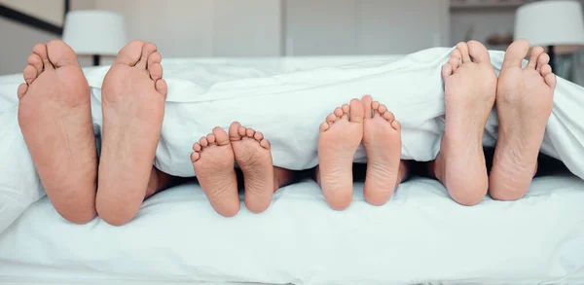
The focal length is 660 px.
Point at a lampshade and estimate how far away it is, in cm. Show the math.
Position in the image: (94, 32)
Edges: (64, 29), (126, 35)
Apparent span = √((126 − 64)² + (35 − 29)²) = 62 px
Actual span ≈ 30.0 cm
Depth = focal length × actual span ÷ apparent span = 660 × 30.0 ÷ 62 = 319.4 cm
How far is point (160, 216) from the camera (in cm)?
126.7
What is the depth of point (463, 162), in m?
1.270
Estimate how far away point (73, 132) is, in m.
1.237
